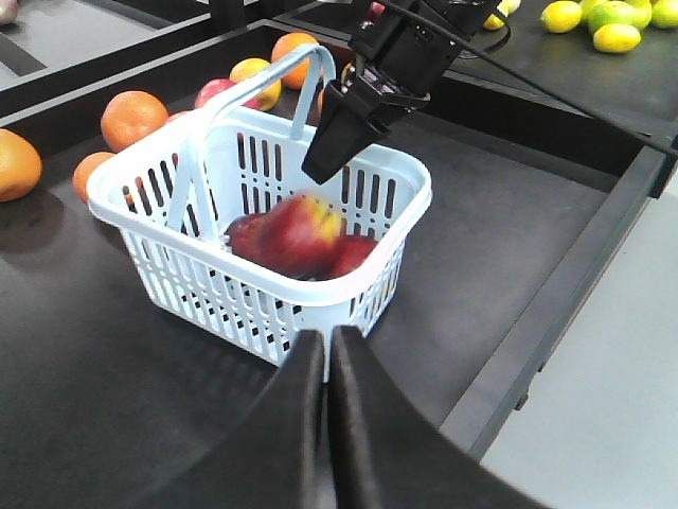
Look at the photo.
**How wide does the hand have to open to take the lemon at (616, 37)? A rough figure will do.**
About 5 cm.

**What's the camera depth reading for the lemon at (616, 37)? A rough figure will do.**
Roughly 96 cm.

